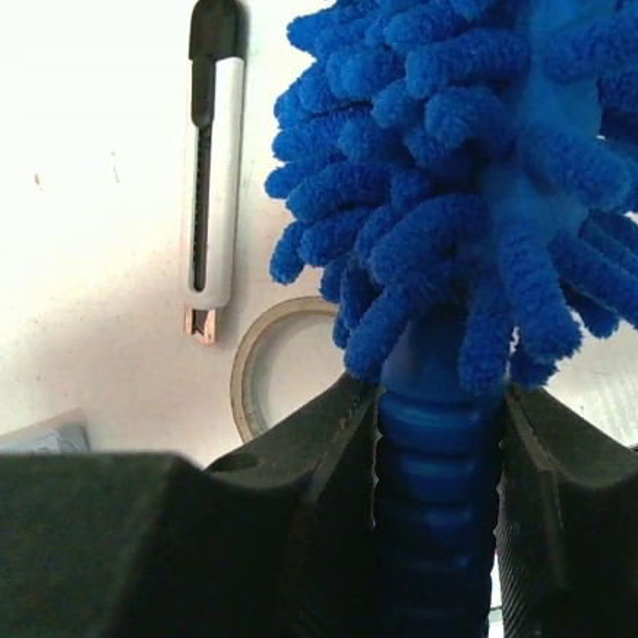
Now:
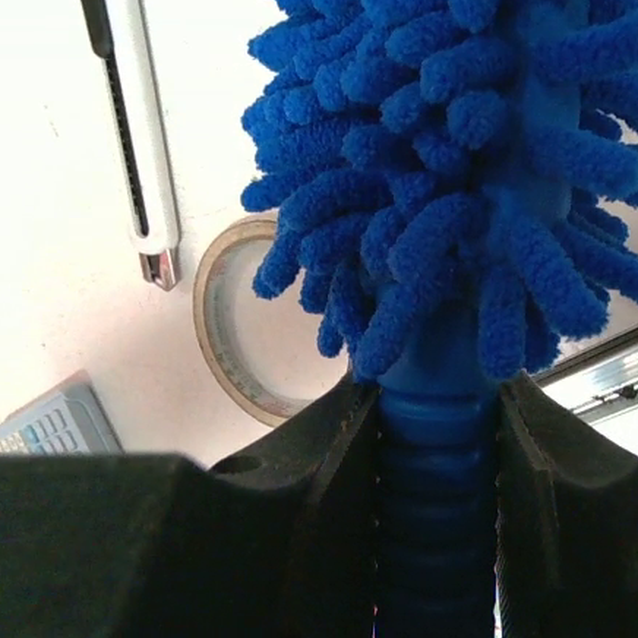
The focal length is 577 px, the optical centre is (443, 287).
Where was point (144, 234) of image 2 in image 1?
[196, 290]
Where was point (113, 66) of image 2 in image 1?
[205, 136]
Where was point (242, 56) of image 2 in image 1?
hidden
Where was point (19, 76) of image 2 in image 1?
[92, 122]
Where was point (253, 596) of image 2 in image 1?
on the gripper
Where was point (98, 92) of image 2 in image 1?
[175, 153]
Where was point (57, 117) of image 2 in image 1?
[123, 166]
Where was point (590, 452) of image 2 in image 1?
on the gripper
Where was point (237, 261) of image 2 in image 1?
[289, 330]
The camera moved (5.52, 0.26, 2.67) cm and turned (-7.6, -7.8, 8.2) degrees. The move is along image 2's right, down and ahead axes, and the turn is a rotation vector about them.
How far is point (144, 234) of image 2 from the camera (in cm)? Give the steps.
In image 1: (196, 290)
Lens distortion: small
With the camera's turn undone = (196, 290) rotated by (7.6, 7.8, -8.2) degrees = (281, 243)
Disparity in x = 281 − 144 = 137 px
Pixels from centre = 281 − 443 = -162 px
Depth = (focal length × move right − pixels from centre × move ahead) / disparity = (577 × 5.52 − (-162) × 2.67) / 137 = (3185.04 − (-432.54)) / 137 = 3617.58 / 137 = 26.4 cm
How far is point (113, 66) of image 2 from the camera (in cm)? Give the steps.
In image 1: (205, 136)
Lens distortion: small
With the camera's turn undone = (205, 136) rotated by (7.6, 7.8, -8.2) degrees = (261, 91)
Disparity in x = 261 − 113 = 148 px
Pixels from centre = 261 − 443 = -182 px
Depth = (focal length × move right − pixels from centre × move ahead) / disparity = (577 × 5.52 − (-182) × 2.67) / 148 = (3185.04 − (-485.94)) / 148 = 3670.98 / 148 = 24.8 cm
